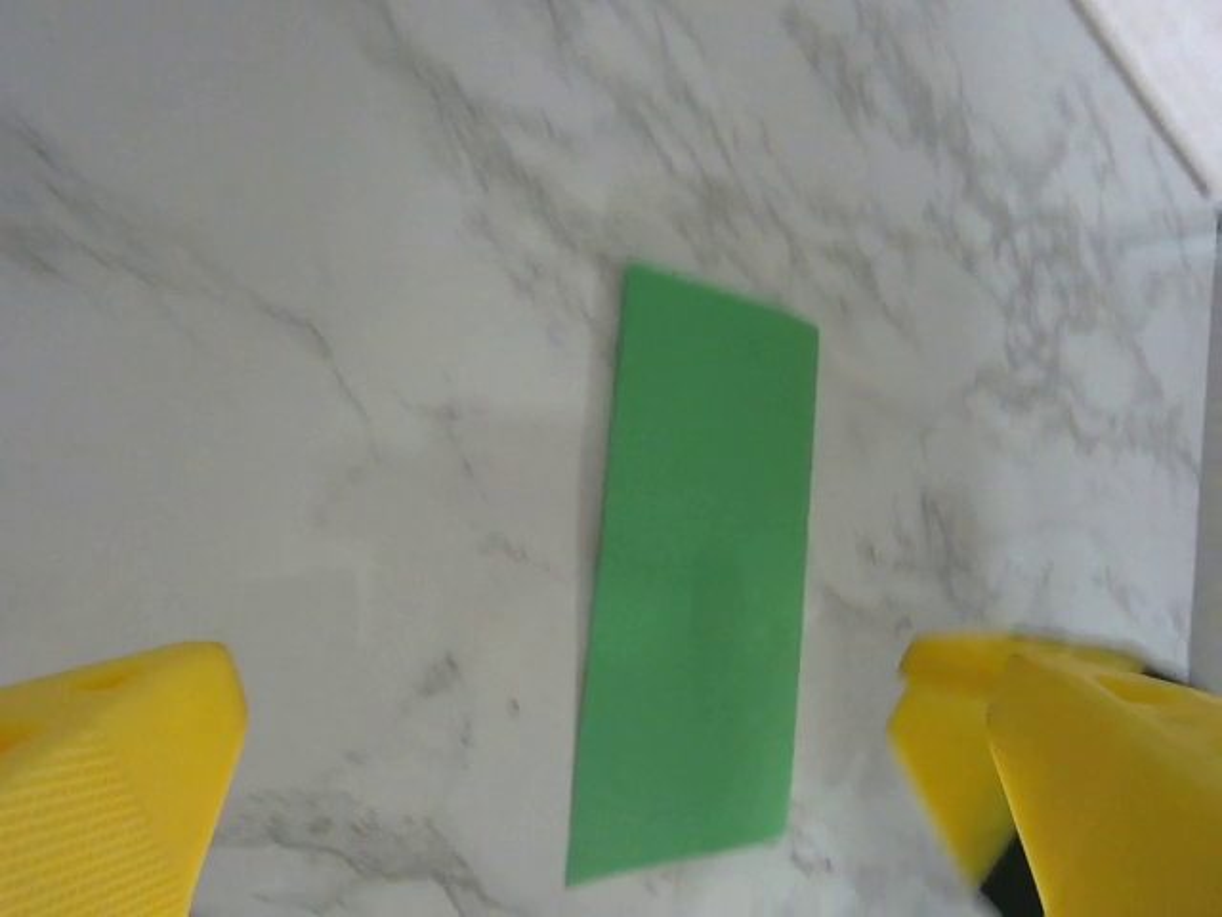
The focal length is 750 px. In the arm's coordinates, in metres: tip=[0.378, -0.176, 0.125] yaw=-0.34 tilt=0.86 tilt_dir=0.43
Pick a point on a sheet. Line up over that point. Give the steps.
Sheet: pixel (697, 574)
Where the gripper would land: (326, 588)
Gap right in the image ≈ 0.127 m
Gap up in the image ≈ -0.005 m
Image right, in the arm's axes = (cos(yaw), sin(yaw)) = (cos(-0.34), sin(-0.34)) = (0.943, -0.333)
Image up, in the arm's axes = (-sin(yaw), cos(yaw)) = (0.333, 0.943)
Move = gap right × image right + gap up × image up = 0.127 × (0.943, -0.333) + (-0.005) × (0.333, 0.943) = (0.118, -0.047) m
Goal = tip + move = (0.378, -0.176) + (0.118, -0.047) = (0.496, -0.223) m
Length of the move = √(0.118² + (-0.047)²) = 0.127 m
Lined up already (within 0.02 m)? 0.127 ≥ 0.02, so no
